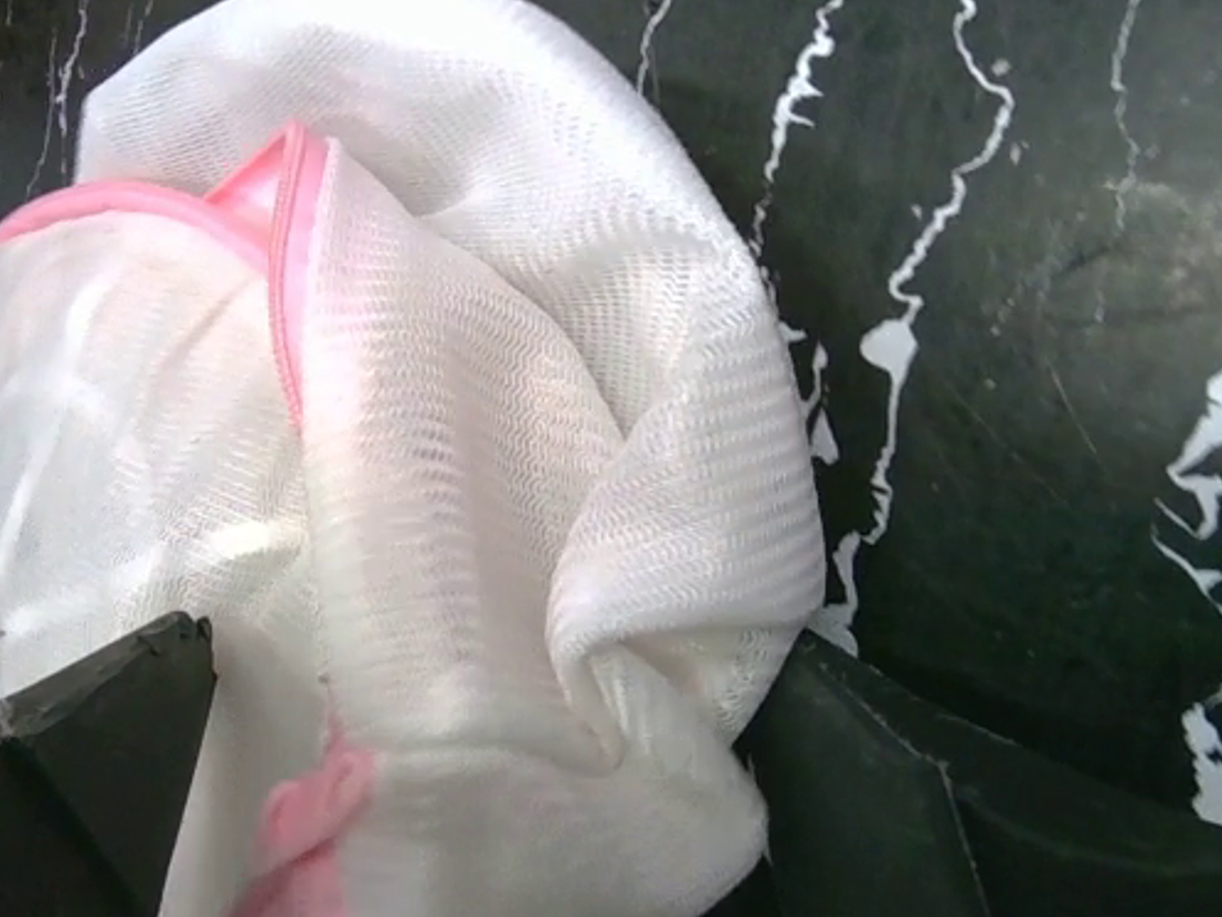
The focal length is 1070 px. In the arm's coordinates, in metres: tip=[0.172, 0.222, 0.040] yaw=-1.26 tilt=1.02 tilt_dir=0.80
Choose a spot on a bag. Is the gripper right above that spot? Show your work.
Bag: pixel (375, 373)
Going straight down, the gripper lands at: (470, 640)
Error right in the picture ≈ 0.006 m, ignoring height (the point only appears left of the landing spot because of the viewpoint)
Error up in the picture ≈ 0.035 m
Picture right, in the arm's axes = (cos(yaw), sin(yaw)) = (cos(-1.26), sin(-1.26)) = (0.306, -0.952)
Picture up, in the arm's axes = (-sin(yaw), cos(yaw)) = (0.952, 0.306)
Move = error right × picture right + error up × picture up = 0.006 × (0.306, -0.952) + 0.035 × (0.952, 0.306) = (0.035, 0.005) m
Target = tip + move = (0.172, 0.222) + (0.035, 0.005) = (0.207, 0.227) m
Distance to move = √(0.035² + 0.005²) = 0.035 m
Lined up (within 0.02 m)? 0.035 ≥ 0.02, so no
